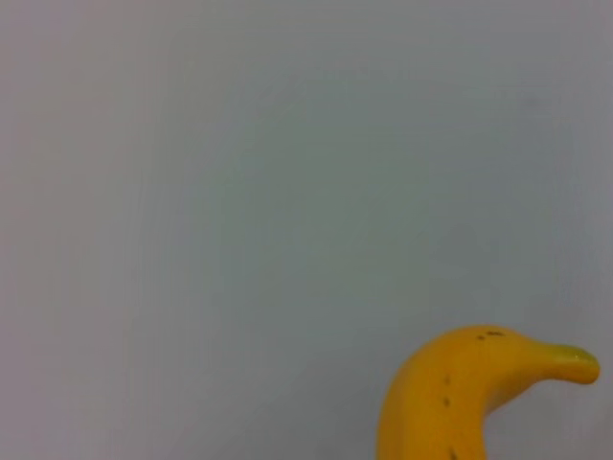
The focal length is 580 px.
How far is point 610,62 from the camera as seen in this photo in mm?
342

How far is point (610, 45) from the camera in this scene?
34.1 centimetres
